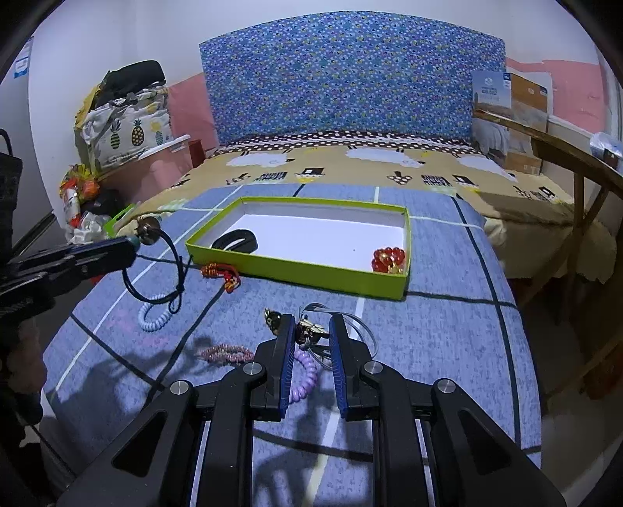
How much distance separates the camera from the blue blanket at pixel [447, 332]? Answer: About 19.0 centimeters.
The green box at pixel [295, 268] to the surface at [332, 84], how far? Answer: About 135.4 centimeters.
I'd like the distance from the camera to the surface at [332, 84]. Answer: About 111.1 centimeters.
What's the range from the camera to the green box at pixel [295, 268]? Answer: About 24.5 centimeters.
Which has more distance from the camera: the surface at [192, 118] or the surface at [432, 76]? Answer: The surface at [192, 118].
